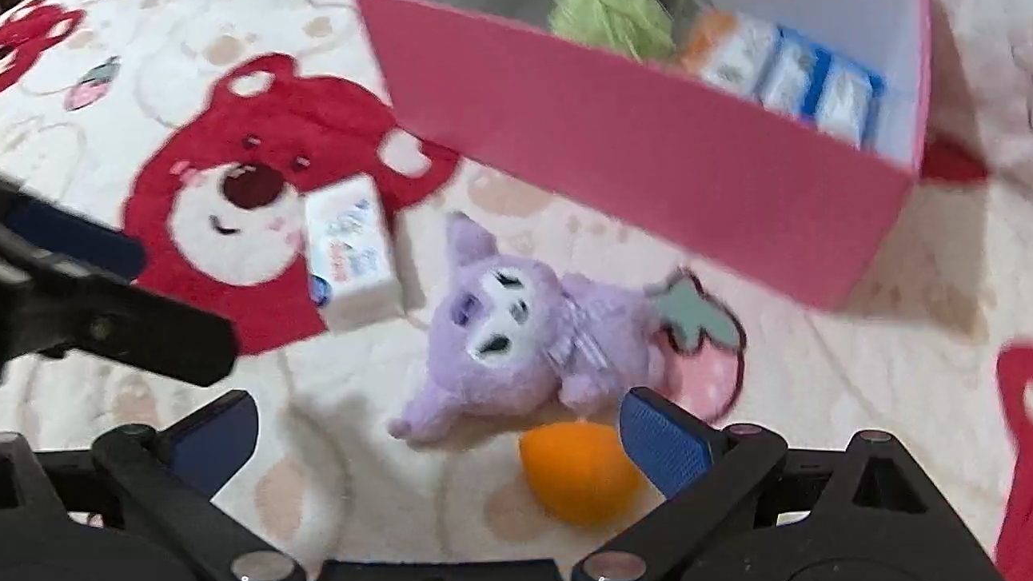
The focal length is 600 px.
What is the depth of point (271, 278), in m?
0.327
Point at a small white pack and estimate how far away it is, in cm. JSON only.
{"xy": [356, 288], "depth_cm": 29.4}
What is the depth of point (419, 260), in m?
0.319
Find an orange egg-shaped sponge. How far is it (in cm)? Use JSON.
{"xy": [578, 468], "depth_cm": 21.3}
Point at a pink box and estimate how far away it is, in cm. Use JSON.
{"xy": [747, 187], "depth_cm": 23.2}
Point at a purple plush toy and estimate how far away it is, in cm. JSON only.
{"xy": [516, 335], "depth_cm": 24.4}
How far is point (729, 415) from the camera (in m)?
0.235
